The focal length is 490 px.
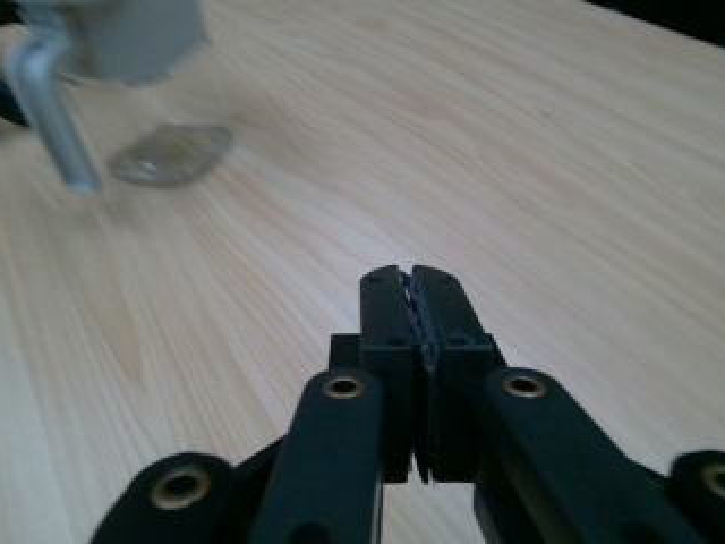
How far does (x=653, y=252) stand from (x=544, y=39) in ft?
0.83

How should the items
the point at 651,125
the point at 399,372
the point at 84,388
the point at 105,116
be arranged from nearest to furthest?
the point at 399,372 < the point at 84,388 < the point at 651,125 < the point at 105,116

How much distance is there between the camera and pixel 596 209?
27.7 cm

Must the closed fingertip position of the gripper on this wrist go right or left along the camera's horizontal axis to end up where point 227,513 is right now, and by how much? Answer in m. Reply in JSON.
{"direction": "left", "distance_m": 0.024}

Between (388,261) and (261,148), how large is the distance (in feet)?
0.43

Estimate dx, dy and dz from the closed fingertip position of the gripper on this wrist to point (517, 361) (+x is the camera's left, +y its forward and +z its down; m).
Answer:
(-0.058, 0.100, 0.032)

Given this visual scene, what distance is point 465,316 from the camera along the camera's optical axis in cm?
8.6

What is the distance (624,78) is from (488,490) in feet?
1.30

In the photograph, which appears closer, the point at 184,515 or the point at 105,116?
the point at 184,515

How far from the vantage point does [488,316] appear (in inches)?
9.09

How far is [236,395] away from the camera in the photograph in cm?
20.7

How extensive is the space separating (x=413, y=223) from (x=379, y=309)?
0.19 meters

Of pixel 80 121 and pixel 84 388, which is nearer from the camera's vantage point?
pixel 84 388

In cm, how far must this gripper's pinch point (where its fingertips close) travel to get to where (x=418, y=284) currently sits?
1.3

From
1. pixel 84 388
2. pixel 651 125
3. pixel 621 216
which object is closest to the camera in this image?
pixel 84 388

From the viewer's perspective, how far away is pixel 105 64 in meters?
0.23

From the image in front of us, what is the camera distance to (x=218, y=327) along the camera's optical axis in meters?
0.23

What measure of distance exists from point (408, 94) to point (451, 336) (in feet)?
1.06

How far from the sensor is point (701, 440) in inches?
7.36

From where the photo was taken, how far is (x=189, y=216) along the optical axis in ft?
0.93

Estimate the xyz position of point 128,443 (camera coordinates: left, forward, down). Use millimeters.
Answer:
(93, 195, 68)

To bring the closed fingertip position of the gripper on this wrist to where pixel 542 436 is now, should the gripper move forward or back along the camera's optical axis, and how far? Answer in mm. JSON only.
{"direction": "back", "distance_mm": 53}

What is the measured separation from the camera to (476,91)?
367 millimetres

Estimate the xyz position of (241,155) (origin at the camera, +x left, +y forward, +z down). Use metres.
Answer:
(0.079, 0.323, -0.077)

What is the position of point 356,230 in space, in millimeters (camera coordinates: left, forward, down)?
(3, 273, -23)

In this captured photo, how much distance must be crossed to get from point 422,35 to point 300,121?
6.50 inches
